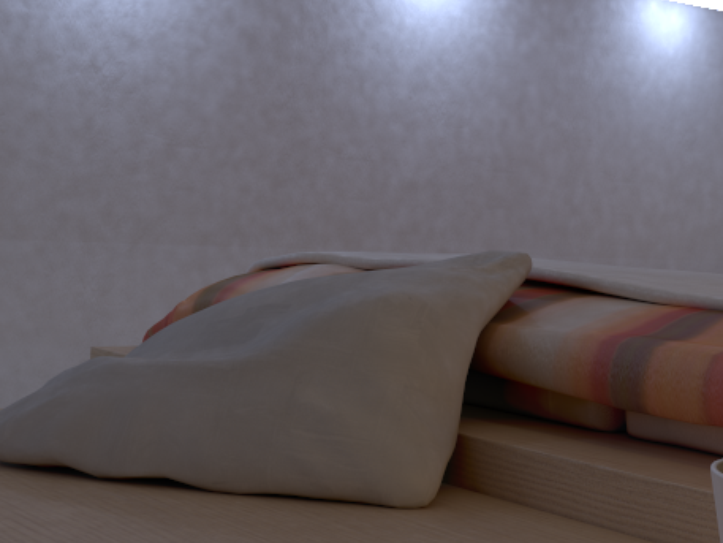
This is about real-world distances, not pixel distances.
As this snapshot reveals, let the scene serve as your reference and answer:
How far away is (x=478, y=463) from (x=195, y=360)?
0.30 metres

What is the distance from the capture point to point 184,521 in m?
1.21

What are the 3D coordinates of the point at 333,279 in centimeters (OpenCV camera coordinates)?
(-3, 1, 152)

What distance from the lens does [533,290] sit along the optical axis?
5.40ft

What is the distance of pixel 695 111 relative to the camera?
4478 mm

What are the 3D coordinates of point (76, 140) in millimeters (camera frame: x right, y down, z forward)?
(-654, -305, 3301)

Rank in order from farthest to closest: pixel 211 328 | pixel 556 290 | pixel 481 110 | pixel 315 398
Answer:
1. pixel 481 110
2. pixel 556 290
3. pixel 211 328
4. pixel 315 398

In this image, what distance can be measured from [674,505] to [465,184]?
2.82 meters

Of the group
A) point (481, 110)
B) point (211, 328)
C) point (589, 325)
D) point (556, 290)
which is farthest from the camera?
point (481, 110)

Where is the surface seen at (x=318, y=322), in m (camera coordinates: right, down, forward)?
(-0.04, 0.05, 1.39)

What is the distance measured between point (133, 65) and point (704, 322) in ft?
7.38

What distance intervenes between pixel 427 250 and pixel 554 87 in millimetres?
666

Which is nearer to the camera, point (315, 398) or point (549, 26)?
point (315, 398)

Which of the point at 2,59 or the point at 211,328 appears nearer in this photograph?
the point at 211,328

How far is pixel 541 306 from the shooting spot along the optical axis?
1.55 m

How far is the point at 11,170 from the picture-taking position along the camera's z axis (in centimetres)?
322

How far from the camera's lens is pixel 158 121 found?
3.41m

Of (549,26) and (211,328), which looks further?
(549,26)

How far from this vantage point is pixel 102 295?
3.36 meters

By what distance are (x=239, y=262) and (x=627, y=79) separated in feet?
4.79

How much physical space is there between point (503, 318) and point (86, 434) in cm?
46

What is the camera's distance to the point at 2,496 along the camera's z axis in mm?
1295

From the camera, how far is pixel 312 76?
3.65 meters
